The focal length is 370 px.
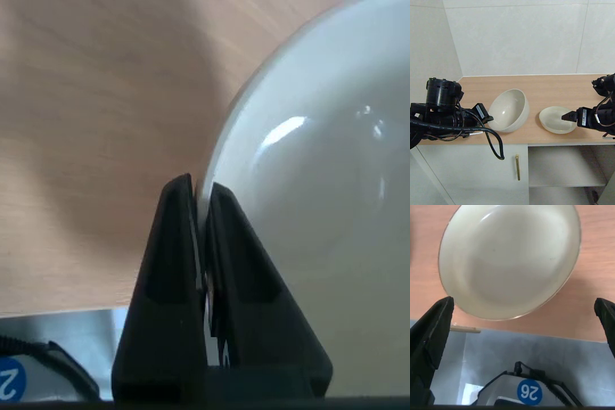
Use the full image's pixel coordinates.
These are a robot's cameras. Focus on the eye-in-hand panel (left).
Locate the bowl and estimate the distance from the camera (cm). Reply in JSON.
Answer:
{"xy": [376, 195], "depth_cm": 16.2}

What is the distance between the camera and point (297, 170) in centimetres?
15.4

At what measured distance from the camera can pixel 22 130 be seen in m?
0.119

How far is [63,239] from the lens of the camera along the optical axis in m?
0.127

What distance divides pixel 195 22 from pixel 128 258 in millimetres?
121

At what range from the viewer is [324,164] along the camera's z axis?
0.511ft

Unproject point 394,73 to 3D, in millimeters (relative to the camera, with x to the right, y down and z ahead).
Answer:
(67, -47, 137)

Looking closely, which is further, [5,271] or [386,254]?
[386,254]

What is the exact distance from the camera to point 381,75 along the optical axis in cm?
13.8

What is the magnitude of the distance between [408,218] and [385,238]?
12 mm

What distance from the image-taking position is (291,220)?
6.21 inches

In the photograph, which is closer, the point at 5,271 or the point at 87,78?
the point at 5,271

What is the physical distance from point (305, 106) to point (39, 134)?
0.097m

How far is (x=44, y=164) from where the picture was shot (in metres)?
0.124

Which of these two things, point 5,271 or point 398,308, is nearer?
point 5,271

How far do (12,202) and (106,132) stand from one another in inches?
1.83

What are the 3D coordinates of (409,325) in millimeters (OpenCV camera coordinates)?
(81, 48, 155)

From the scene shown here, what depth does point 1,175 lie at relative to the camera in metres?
0.113
